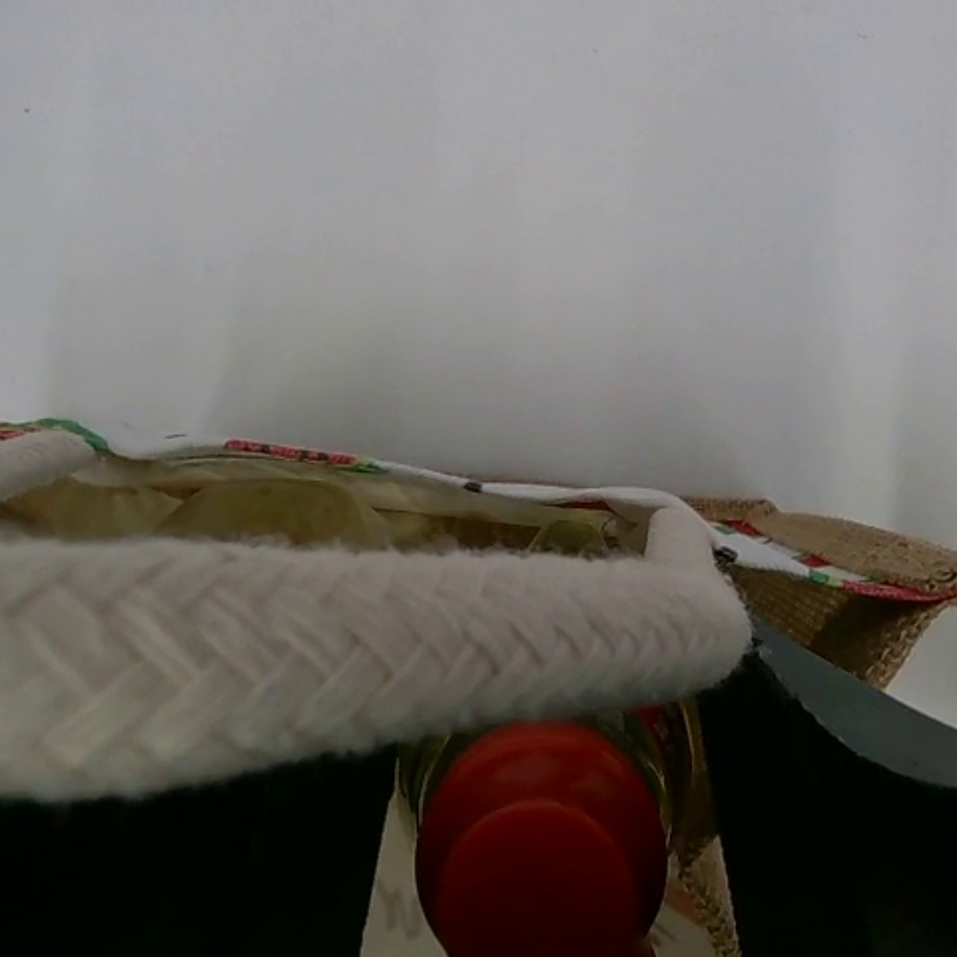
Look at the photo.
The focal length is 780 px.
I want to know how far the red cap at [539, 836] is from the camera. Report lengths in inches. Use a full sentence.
The scene depth at the red cap at [539, 836] is 3.0 in.

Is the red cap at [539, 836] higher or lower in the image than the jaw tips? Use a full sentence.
The red cap at [539, 836] is lower in the image.

